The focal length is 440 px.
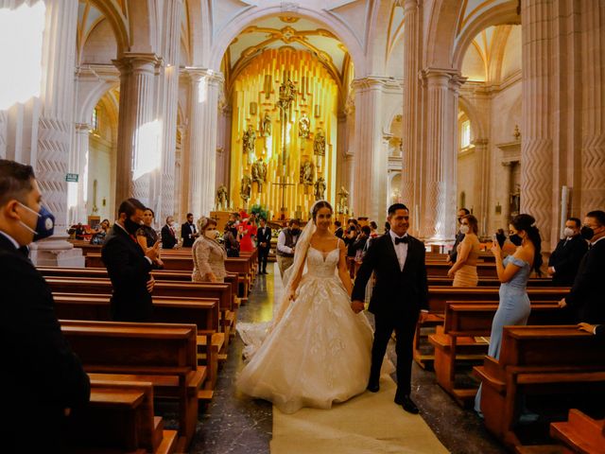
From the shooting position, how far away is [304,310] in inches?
168

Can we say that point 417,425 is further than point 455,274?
No

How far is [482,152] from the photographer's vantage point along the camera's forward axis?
23000mm

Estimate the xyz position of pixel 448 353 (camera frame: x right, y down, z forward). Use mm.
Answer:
(1455, 1257, 4430)

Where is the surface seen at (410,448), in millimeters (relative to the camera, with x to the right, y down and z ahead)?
(780, 1597, 3203)

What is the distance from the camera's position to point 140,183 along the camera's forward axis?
1175 cm

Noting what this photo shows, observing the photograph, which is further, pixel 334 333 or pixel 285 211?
pixel 285 211

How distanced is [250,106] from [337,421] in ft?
97.9

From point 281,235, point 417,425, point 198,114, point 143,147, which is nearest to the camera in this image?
point 417,425

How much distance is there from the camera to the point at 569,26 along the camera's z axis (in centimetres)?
732

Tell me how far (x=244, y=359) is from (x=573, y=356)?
11.1 feet

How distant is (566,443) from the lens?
2.24 meters

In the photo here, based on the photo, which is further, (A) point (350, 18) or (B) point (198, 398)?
(A) point (350, 18)

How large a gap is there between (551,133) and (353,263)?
17.4 ft

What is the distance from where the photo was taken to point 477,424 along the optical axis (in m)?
3.69

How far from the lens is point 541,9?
7.60m

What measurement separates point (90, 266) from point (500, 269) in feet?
23.7

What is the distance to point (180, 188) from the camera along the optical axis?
21.8 m

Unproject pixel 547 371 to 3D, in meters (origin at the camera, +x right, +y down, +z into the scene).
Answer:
(1.82, 1.07, 3.31)

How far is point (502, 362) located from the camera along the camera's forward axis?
342 centimetres

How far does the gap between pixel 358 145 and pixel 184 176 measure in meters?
8.55

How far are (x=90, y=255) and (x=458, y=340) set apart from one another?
666cm

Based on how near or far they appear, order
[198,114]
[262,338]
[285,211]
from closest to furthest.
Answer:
[262,338] → [198,114] → [285,211]
